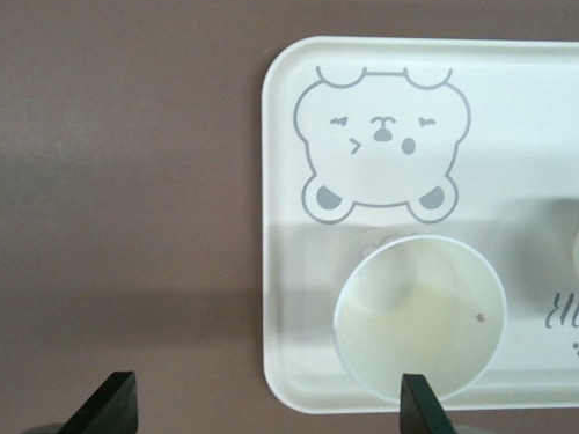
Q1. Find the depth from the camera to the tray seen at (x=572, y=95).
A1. 26.0 cm

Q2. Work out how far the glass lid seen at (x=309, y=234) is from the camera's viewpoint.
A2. not in this picture

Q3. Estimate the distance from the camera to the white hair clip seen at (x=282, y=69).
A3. not visible

